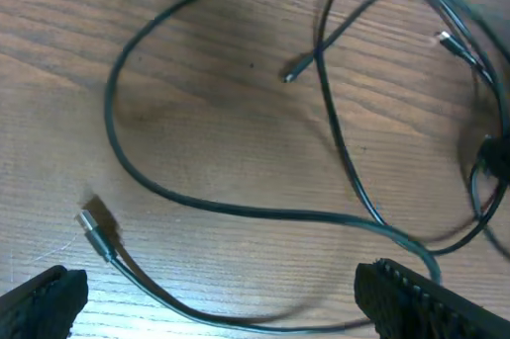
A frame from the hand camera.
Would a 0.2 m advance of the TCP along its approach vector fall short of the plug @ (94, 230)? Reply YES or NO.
NO
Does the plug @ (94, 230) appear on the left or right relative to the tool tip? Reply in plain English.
Left for the plug @ (94, 230).
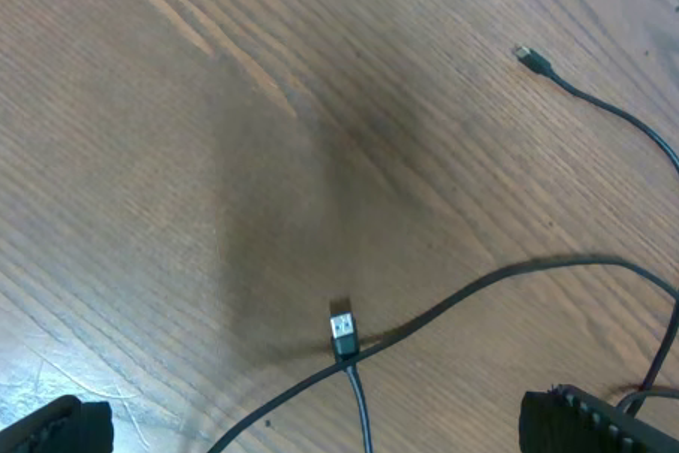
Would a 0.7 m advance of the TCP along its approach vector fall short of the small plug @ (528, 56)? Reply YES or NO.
NO
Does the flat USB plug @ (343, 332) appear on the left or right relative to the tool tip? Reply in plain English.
Right for the flat USB plug @ (343, 332).
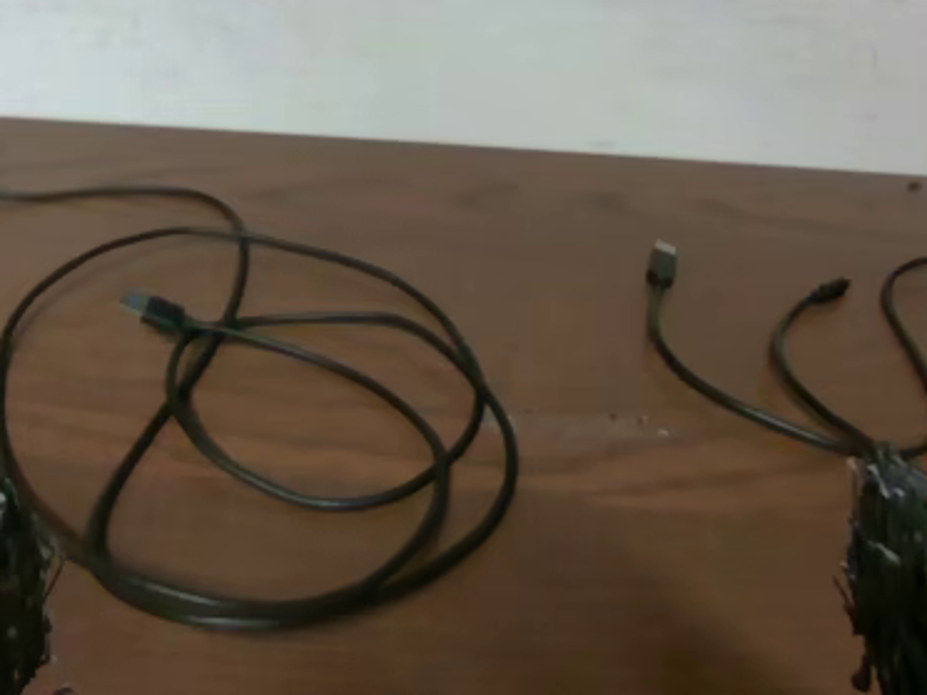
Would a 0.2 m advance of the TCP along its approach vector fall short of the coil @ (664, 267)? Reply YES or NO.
YES
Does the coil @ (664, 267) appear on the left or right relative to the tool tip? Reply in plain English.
Right for the coil @ (664, 267).
